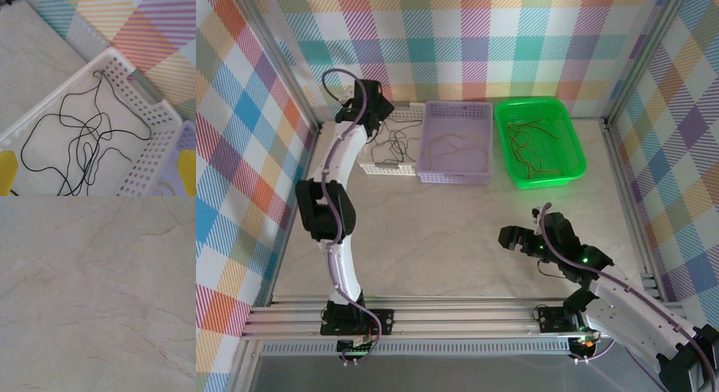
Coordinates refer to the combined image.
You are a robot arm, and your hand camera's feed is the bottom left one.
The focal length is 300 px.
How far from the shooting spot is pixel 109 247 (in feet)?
0.840

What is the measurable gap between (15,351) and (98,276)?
5.28 inches

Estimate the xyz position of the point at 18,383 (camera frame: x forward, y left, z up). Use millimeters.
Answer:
(313, 82, -92)

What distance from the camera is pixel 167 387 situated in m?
0.205

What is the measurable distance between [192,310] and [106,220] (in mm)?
115

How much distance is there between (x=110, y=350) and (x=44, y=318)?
0.090 metres

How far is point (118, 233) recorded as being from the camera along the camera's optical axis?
0.251 m

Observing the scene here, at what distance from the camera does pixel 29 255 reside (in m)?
0.330

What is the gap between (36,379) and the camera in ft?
0.972

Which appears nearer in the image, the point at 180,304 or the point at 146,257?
the point at 180,304

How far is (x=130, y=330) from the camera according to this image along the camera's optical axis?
23.1 cm

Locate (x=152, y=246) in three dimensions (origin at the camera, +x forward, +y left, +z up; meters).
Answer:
(0.227, -0.043, 0.037)

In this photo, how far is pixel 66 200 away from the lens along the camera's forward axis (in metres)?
0.302

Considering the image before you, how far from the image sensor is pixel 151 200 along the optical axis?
234 millimetres

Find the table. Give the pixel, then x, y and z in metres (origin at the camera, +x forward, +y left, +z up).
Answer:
(144,279), at (0.228, -0.036, 0.011)

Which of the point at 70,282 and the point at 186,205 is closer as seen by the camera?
the point at 186,205

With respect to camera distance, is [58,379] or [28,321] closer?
[58,379]

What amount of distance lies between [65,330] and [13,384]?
0.093 m
